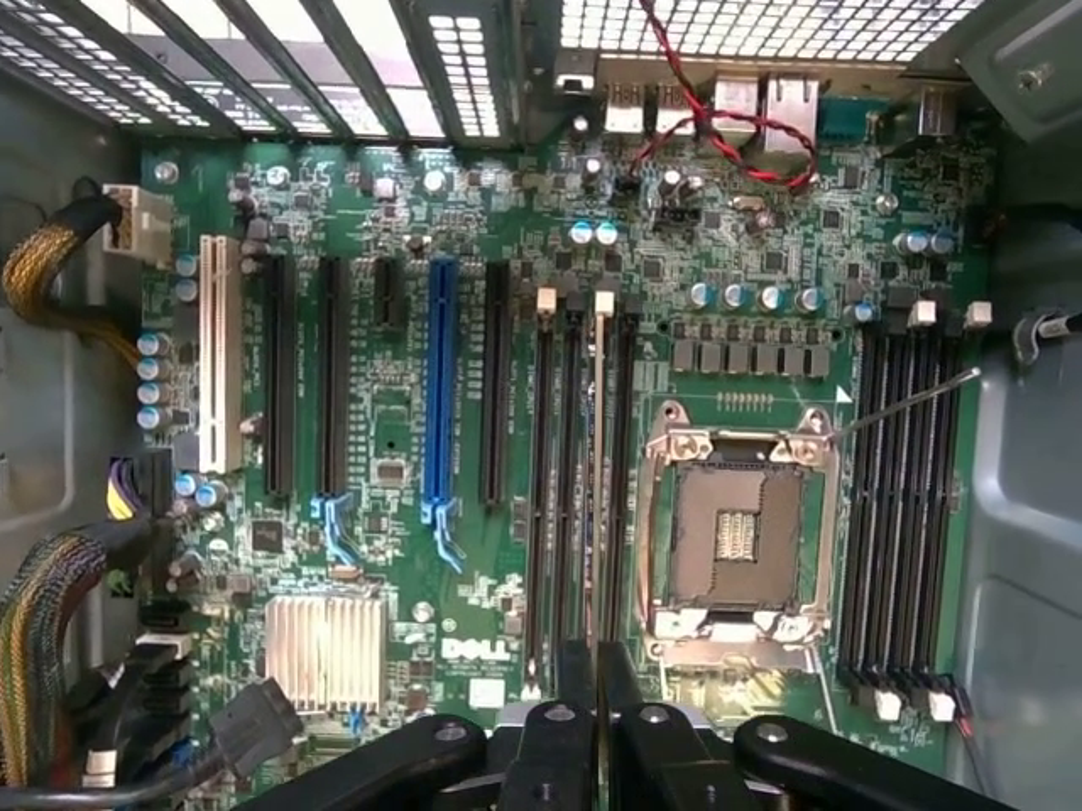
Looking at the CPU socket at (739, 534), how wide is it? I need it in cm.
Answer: Roughly 7.7 centimetres
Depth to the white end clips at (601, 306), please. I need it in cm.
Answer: Roughly 23.4 centimetres
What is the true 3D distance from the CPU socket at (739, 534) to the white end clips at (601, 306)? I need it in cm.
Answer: Roughly 10.5 centimetres
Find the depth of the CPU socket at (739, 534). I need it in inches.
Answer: Roughly 10.2 inches
